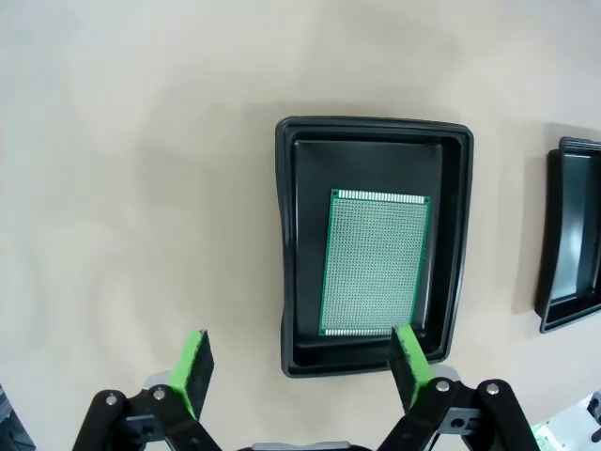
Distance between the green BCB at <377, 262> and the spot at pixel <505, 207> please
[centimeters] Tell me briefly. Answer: The straight-line distance between the green BCB at <377, 262> and the spot at pixel <505, 207> is 13.3cm.
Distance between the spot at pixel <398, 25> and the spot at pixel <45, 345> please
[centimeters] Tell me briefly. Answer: The straight-line distance between the spot at pixel <398, 25> and the spot at pixel <45, 345> is 42.9cm.
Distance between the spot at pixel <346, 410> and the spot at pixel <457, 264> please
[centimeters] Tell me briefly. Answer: The straight-line distance between the spot at pixel <346, 410> and the spot at pixel <457, 264> is 17.4cm.
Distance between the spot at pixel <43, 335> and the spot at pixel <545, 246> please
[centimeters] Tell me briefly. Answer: The straight-line distance between the spot at pixel <43, 335> and the spot at pixel <545, 246> is 50.1cm.
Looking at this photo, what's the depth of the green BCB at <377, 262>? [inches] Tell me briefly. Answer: From the viewpoint of this photo, the green BCB at <377, 262> is 10.3in away.
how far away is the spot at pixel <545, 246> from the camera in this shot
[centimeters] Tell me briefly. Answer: Looking through the camera, the spot at pixel <545, 246> is about 27.6cm away.
